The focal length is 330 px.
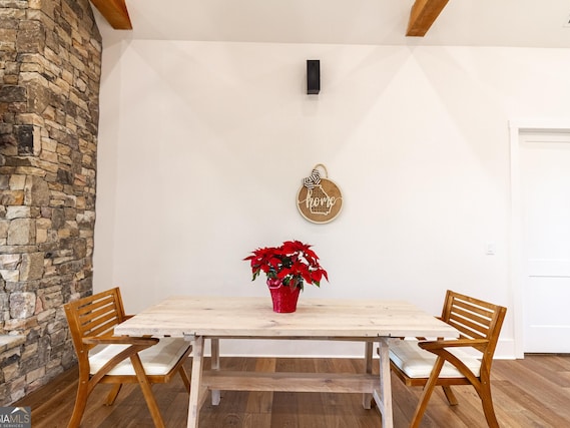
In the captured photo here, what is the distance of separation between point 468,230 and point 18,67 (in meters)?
3.96

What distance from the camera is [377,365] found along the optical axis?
2.90 m

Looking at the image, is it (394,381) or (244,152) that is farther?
(244,152)

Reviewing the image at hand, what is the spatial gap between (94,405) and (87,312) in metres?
0.81

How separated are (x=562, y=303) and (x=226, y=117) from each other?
3735 mm

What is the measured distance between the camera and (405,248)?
3.17 meters

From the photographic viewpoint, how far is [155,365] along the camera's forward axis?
5.99ft

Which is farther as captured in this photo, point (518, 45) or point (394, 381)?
point (518, 45)

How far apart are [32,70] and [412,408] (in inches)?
140

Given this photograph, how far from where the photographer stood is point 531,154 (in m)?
3.27

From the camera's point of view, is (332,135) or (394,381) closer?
(394,381)

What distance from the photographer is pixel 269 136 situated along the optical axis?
3198mm

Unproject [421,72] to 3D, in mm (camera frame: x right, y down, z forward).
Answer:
(1339, -1389, 3232)

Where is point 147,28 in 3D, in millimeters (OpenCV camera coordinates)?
(-1305, -1764, 3148)

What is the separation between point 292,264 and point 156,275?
1.79 meters

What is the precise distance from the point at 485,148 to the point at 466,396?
7.30 ft

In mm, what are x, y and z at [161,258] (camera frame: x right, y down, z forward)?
(-1176, 420, 3158)

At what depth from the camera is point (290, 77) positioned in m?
3.22

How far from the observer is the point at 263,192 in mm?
3185

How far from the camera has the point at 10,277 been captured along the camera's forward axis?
91.2 inches

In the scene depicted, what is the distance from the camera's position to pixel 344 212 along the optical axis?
3.18m
